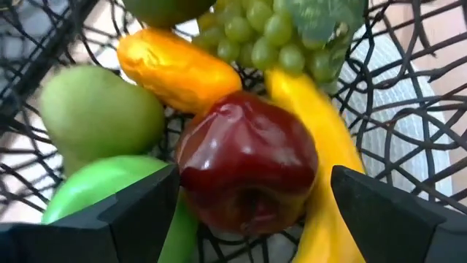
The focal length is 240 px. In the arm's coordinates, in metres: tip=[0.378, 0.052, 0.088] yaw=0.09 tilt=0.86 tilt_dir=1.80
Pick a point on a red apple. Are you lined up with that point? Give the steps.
Red apple: pixel (244, 164)
Going straight down, the gripper lands at: (257, 174)
Offset right in the image ≈ -0.004 m
Offset up in the image ≈ 0.000 m
Image right, in the arm's axes = (cos(yaw), sin(yaw)) = (cos(0.09), sin(0.09)) = (0.996, 0.090)
Image up, in the arm's axes = (-sin(yaw), cos(yaw)) = (-0.090, 0.996)
Move = offset right · image right + offset up · image up = -0.004 · (0.996, 0.090) + 0.000 · (-0.090, 0.996) = (-0.004, 0.000) m
Goal = tip + move = (0.378, 0.052) + (-0.004, 0.000) = (0.374, 0.052) m
Length of the move = √((-0.004)² + 0.000²) = 0.004 m
Lined up (within 0.02 m)? 0.004 < 0.02, so yes
